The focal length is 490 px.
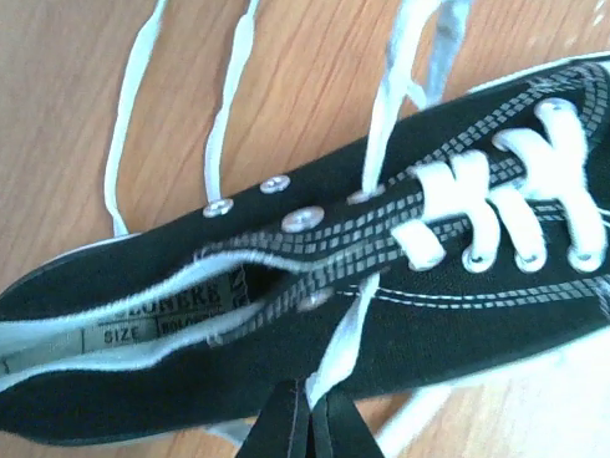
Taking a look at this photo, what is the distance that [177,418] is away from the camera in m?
0.140

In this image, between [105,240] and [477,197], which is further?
[105,240]

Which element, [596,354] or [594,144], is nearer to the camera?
[594,144]

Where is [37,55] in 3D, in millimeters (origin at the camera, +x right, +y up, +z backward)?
(-105, 68, -191)

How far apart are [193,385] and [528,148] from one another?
109 millimetres

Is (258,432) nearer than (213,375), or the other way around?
(258,432)

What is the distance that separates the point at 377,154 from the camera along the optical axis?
10.7cm

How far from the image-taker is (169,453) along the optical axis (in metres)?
0.170

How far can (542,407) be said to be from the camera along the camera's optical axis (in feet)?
0.548

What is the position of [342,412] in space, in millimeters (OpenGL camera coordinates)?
(6, -29, -77)

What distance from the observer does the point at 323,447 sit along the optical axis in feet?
0.219

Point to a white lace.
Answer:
[344,340]

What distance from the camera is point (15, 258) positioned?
18.1 centimetres

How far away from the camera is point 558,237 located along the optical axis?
12.9 cm

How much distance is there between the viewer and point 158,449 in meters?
0.170

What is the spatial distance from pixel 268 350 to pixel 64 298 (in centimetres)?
5.7

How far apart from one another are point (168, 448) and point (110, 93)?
5.26 inches

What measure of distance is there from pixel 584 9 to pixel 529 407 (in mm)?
150
